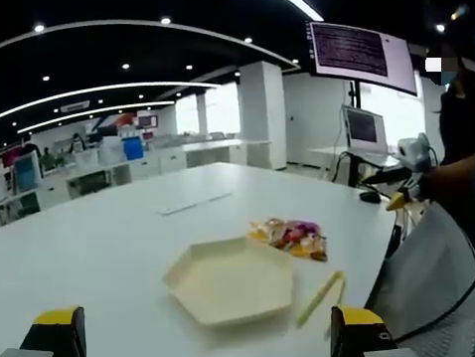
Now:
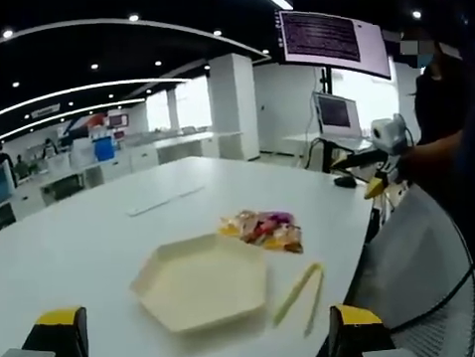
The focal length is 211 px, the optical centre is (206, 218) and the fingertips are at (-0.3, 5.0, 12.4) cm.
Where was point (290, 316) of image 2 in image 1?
[312, 320]
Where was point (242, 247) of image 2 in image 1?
[271, 251]
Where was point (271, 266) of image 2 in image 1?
[298, 271]
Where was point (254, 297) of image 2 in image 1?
[282, 298]
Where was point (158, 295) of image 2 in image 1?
[188, 290]
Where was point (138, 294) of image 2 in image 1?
[170, 287]
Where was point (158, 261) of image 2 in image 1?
[190, 258]
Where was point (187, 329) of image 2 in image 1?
[217, 323]
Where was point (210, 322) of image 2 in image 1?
[238, 318]
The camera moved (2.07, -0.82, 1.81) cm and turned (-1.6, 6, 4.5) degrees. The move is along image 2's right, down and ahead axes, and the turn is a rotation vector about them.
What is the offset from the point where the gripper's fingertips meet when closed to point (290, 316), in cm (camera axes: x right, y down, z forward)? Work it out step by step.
Same point in image 1: (312, 320)
Lens distortion: too large to triangulate
Estimated depth: about 24.9 cm
Right of the camera: about 11.4 cm
Down from the camera: about 13.4 cm
Offset = (right, down, depth) - fingertips = (11.4, 13.4, 24.9) - (-0.3, 5.0, 12.4) = (11.7, 8.4, 12.5) cm
Between the fingers? no
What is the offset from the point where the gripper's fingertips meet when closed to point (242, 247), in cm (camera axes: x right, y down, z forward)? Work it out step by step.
Same point in image 1: (271, 251)
Lens distortion: small
Without the rotation = (271, 251) rotated by (1.6, -6, -4.5) degrees = (249, 240)
Disparity in x = 249 - 242 = 7 px, too small to triangulate
Estimated depth: about 36.7 cm
Right of the camera = (x - centre x) * depth / focal length = (242 - 206) * 36.7 / 211 = 6.3 cm
Down from the camera = (y - centre y) * depth / focal length = (247 - 218) * 36.7 / 211 = 5.0 cm
Offset = (right, down, depth) - fingertips = (6.3, 5.0, 36.7) - (-0.3, 5.0, 12.4) = (6.6, 0.0, 24.3) cm
Between the fingers? no
